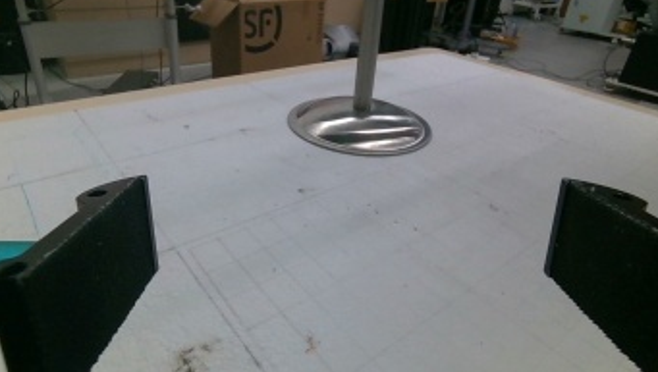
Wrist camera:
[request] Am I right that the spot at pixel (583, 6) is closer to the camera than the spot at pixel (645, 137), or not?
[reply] No.
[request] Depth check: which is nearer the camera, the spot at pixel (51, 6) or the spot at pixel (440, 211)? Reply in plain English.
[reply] In this photo, of the spot at pixel (51, 6) and the spot at pixel (440, 211), the one closer to the camera is the spot at pixel (440, 211).
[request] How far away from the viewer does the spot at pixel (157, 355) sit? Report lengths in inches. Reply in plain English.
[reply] The distance between the lens and the spot at pixel (157, 355) is 8 inches.
